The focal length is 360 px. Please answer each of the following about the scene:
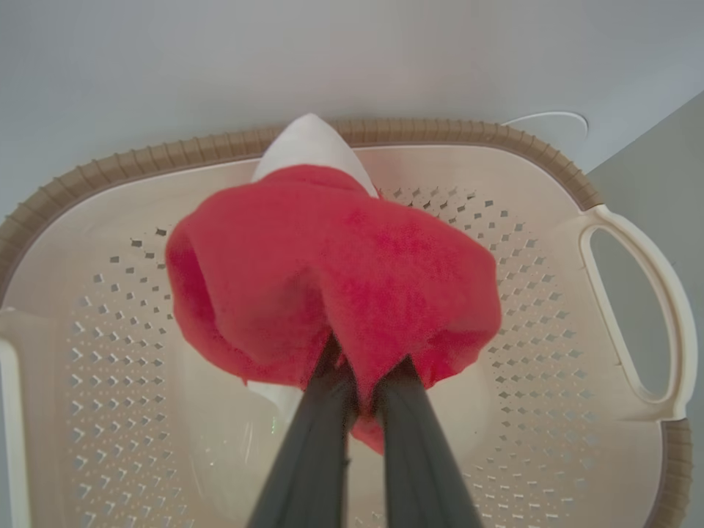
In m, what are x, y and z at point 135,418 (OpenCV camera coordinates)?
(-0.139, 0.099, 0.235)

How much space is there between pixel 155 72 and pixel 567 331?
0.722 feet

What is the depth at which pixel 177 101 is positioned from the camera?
0.454 ft

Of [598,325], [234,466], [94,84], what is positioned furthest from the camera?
[234,466]

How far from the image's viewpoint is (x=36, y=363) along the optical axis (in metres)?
0.177

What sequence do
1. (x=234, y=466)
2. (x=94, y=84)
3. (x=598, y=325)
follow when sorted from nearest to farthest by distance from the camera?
(x=94, y=84)
(x=598, y=325)
(x=234, y=466)

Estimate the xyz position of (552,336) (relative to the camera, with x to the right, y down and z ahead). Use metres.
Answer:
(0.113, 0.041, 0.194)

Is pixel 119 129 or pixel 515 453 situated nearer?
pixel 119 129

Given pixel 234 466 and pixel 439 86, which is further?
pixel 234 466

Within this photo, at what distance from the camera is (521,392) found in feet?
0.714

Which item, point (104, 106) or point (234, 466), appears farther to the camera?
point (234, 466)

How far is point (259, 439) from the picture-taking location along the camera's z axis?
10.04 inches

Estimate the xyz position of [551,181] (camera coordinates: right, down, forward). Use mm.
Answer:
(101, -42, 171)

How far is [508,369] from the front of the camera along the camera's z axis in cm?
22.9

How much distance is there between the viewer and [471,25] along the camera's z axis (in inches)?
4.92

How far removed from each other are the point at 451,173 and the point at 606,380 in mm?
132

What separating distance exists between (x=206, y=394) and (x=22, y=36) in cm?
22.6

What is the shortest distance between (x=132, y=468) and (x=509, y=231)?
27.0 cm

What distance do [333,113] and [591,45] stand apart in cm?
11.8

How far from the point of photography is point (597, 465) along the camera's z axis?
170mm

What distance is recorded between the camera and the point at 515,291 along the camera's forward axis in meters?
0.213

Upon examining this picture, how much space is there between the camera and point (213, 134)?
16.2cm

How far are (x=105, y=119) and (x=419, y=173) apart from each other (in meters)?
0.142
